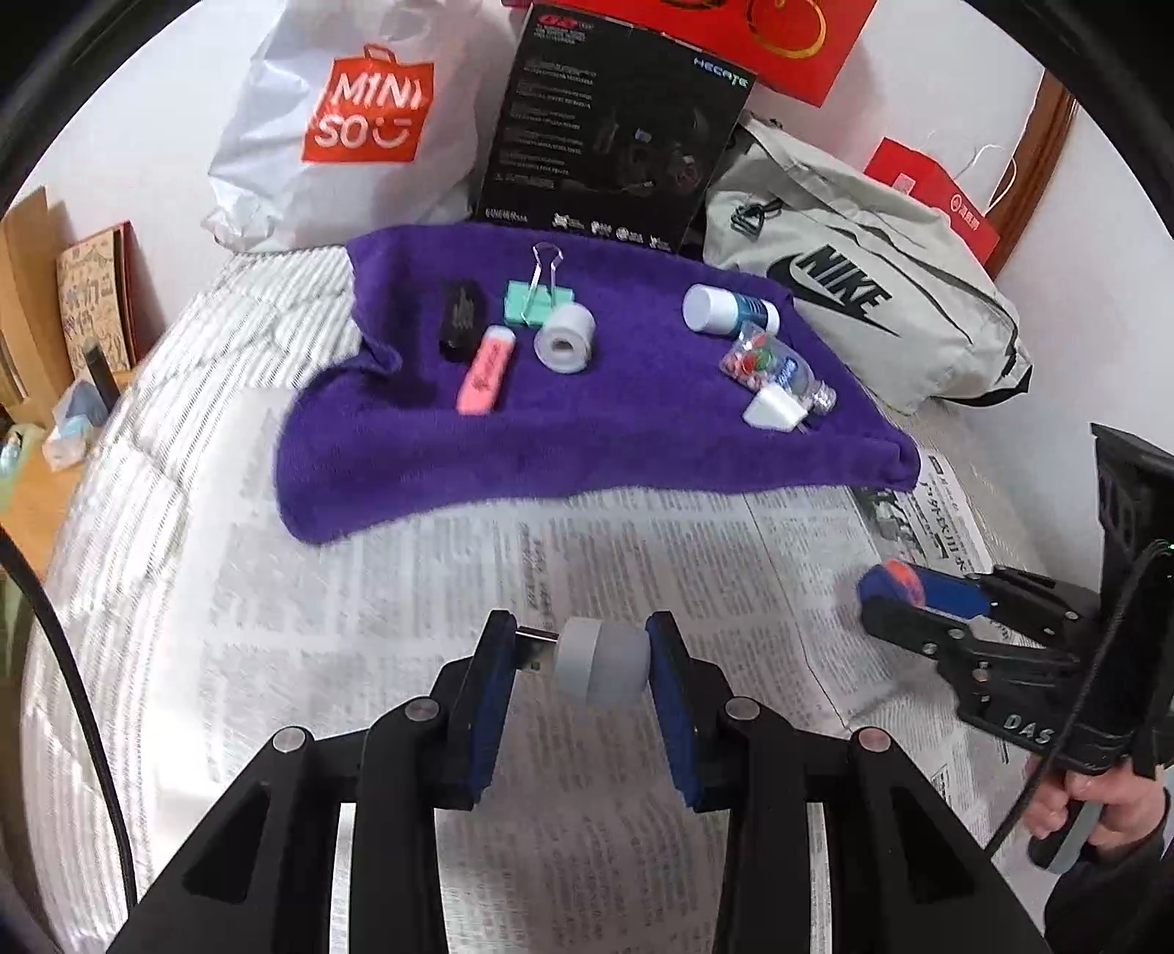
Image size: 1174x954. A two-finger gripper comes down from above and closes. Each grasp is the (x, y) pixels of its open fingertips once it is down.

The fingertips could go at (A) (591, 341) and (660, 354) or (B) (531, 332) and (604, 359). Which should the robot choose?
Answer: B

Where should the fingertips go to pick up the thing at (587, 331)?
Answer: [[522, 338], [605, 359]]

